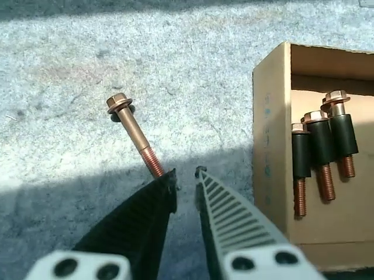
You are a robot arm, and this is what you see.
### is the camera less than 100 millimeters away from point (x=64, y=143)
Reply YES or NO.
NO

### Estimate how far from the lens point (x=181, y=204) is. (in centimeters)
20.3 centimeters

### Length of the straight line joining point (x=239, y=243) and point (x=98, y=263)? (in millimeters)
42 millimeters

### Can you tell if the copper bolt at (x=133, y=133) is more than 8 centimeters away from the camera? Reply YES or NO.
YES

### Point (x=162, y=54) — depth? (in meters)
0.224 meters

